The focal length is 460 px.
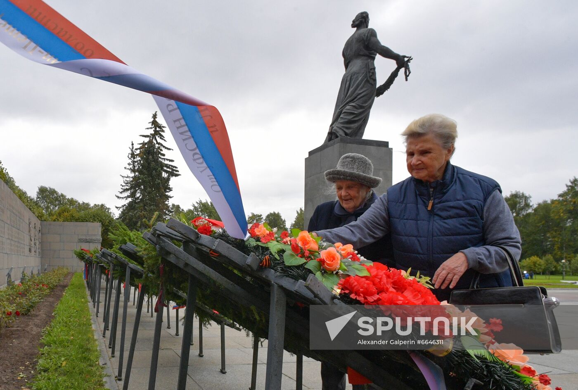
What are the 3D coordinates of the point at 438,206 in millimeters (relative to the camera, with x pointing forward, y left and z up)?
(2096, -681, -52)

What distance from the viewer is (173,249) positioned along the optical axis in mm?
1826

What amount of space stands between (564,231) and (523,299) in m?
63.3

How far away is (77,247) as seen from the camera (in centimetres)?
2750

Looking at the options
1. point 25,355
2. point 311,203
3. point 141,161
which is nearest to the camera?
point 25,355

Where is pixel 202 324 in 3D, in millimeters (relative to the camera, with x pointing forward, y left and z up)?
(4898, 924, -1380)

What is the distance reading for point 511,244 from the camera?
1949 mm

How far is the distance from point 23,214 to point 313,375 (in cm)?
1564

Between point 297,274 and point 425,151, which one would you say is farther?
point 425,151

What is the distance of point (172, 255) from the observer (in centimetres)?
198

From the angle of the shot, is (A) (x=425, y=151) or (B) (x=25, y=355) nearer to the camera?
(A) (x=425, y=151)

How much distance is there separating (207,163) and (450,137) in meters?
1.19

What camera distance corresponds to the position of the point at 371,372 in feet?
4.88

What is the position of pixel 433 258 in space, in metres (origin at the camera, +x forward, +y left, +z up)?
(2.05, -0.64, -0.28)

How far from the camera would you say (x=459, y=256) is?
188cm

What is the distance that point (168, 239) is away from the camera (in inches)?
77.8

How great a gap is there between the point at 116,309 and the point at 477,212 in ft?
13.9

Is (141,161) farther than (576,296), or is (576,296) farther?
(141,161)

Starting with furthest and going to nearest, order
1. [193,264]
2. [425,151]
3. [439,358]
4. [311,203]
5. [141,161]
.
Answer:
[141,161] → [311,203] → [425,151] → [193,264] → [439,358]

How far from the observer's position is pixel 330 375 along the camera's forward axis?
2617mm

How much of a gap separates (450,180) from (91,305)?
10.0m

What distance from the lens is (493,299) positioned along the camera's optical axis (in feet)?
5.89

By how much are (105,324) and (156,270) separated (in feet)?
16.6
